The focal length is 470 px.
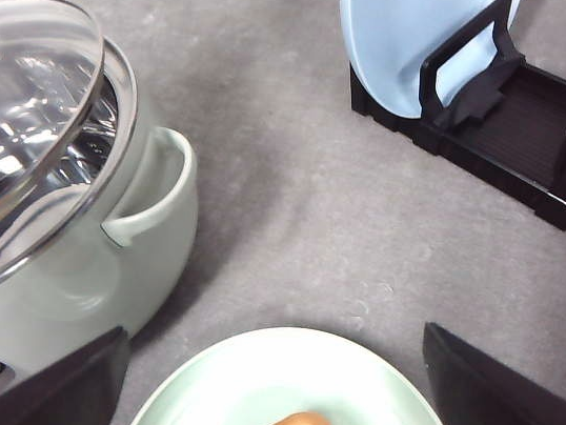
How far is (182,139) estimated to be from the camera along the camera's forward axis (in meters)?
0.276

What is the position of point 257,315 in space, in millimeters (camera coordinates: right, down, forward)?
(-19, 74, 340)

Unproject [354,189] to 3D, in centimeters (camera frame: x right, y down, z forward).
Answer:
(5.8, -1.8, 38.8)

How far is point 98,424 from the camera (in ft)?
0.345

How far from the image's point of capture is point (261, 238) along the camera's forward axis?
0.375 meters

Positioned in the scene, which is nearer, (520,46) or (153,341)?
(153,341)

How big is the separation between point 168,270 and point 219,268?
0.180 feet

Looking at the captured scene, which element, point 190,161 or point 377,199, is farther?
point 377,199

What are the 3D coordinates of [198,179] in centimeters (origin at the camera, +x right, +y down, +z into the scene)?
(-7.5, -2.9, 42.0)

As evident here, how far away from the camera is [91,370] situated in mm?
100

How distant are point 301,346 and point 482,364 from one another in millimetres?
210

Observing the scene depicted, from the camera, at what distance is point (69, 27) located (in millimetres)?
328

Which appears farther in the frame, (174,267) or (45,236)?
(174,267)

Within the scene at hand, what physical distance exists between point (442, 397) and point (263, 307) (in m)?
0.236

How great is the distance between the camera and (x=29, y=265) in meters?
0.233

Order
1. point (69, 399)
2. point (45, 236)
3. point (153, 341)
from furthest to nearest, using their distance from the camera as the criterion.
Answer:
point (153, 341), point (45, 236), point (69, 399)

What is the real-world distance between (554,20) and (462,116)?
0.170 meters

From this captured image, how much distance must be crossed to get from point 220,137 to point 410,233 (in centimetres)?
19.6

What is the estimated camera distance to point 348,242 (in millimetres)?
362

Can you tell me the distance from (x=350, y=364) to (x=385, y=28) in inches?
9.48

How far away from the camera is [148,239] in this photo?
28.5 centimetres

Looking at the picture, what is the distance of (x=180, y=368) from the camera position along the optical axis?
297 mm

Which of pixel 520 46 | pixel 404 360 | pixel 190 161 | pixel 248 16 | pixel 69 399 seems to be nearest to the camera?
pixel 69 399
